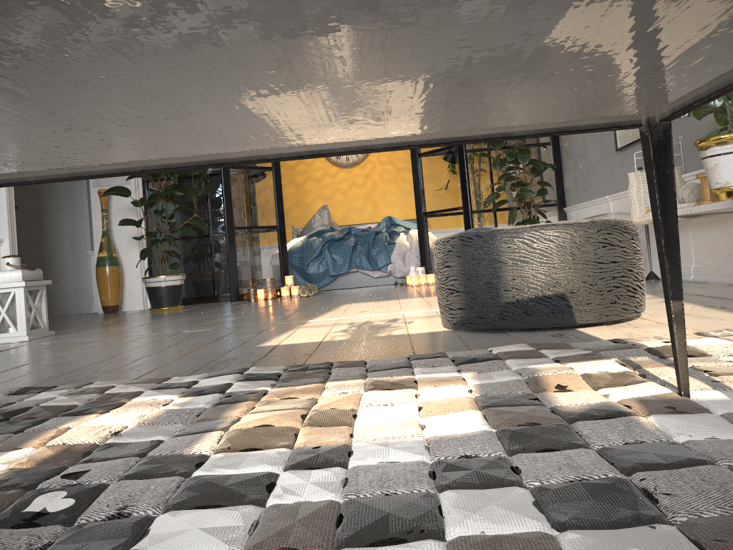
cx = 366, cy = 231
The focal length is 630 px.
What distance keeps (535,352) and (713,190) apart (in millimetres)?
1685

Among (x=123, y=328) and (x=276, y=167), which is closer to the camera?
(x=123, y=328)

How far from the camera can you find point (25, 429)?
1.16 metres

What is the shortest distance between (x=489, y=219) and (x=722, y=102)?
346cm

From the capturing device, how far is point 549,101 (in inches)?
31.8

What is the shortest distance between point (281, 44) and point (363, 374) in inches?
40.3

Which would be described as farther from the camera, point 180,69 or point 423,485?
point 423,485

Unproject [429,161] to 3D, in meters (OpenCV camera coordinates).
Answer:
(0.59, -0.65, 5.87)

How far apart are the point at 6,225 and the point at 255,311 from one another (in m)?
1.59

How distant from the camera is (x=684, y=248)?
365 centimetres

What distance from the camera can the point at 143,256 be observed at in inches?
205

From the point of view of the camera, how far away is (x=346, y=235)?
6661 mm

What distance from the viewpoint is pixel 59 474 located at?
864mm

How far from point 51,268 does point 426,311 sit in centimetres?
469

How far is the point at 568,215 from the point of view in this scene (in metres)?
5.88

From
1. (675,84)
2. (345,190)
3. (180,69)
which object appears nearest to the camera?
(180,69)

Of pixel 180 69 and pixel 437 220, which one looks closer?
pixel 180 69

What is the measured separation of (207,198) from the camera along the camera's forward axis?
606 cm

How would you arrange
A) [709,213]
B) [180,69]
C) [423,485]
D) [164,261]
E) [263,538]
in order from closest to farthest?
[180,69]
[263,538]
[423,485]
[709,213]
[164,261]

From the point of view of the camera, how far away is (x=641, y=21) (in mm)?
537

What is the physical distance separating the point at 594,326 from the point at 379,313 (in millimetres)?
1354

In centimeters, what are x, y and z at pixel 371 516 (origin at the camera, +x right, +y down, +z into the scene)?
(1, 28, 63)

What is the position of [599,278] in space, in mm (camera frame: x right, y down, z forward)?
(727, 147, 1976)
